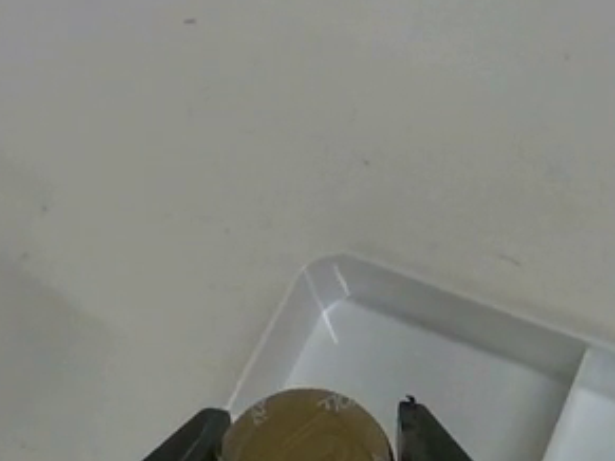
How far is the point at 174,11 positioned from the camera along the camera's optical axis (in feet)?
1.404

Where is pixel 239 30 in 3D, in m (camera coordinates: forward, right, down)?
(0.413, -0.032, -0.095)

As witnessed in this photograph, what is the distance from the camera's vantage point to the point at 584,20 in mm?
374

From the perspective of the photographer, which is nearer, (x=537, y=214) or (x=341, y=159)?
(x=537, y=214)

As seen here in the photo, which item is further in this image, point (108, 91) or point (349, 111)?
point (108, 91)

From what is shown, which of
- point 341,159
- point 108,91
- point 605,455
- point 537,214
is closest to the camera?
point 605,455

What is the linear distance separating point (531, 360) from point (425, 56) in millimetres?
155

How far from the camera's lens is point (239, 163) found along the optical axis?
0.373 meters

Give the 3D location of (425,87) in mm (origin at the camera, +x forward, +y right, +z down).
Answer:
(373, 52, -62)

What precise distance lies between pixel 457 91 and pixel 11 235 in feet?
0.682

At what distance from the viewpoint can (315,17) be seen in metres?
0.407

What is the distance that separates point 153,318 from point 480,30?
0.194 m

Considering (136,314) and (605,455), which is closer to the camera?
(605,455)

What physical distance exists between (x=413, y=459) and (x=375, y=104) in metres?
0.276

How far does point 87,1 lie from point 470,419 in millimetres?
293

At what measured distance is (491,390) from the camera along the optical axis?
297 millimetres

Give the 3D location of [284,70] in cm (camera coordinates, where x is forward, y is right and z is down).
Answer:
(39.4, -1.0, -7.3)

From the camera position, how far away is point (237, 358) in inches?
12.87

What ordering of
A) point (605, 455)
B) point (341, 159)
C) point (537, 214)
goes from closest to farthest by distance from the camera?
point (605, 455)
point (537, 214)
point (341, 159)

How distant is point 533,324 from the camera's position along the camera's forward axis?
0.889 ft

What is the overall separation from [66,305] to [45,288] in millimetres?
14

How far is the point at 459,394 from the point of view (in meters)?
0.298

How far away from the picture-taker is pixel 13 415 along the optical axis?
33.4 cm
